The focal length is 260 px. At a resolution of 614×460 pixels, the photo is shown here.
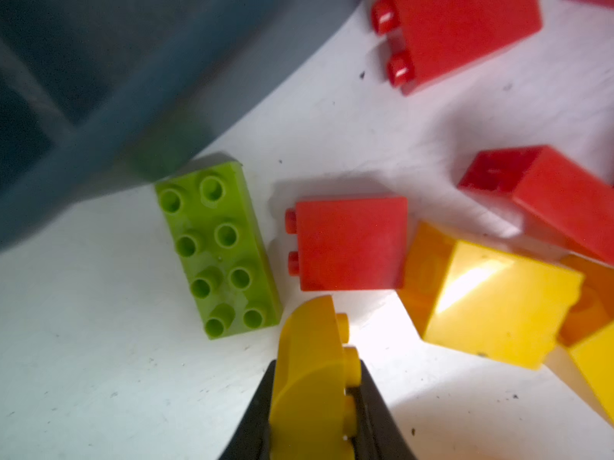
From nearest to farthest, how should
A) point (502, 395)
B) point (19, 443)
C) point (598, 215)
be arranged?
point (598, 215) → point (502, 395) → point (19, 443)

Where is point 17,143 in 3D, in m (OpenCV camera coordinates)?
(-0.098, -0.028, 0.092)

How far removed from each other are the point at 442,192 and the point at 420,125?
0.025m

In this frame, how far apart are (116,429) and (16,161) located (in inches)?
5.01

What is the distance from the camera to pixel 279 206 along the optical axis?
0.105m

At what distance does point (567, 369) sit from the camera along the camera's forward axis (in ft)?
0.289

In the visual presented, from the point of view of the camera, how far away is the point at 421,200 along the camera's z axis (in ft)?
0.325

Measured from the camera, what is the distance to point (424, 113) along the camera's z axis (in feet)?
0.300

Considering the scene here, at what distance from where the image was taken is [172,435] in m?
0.135

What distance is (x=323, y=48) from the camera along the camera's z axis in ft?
0.296

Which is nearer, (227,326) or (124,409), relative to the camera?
(227,326)

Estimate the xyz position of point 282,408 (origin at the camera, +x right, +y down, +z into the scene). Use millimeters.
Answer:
(-6, 41, 64)

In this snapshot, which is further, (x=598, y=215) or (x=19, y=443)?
(x=19, y=443)

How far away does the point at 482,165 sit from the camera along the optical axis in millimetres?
87

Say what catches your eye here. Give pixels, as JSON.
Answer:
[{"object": "small yellow lego", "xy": [309, 342]}]

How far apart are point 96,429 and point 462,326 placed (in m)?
0.181

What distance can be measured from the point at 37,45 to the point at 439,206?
159 millimetres

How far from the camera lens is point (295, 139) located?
9.8cm
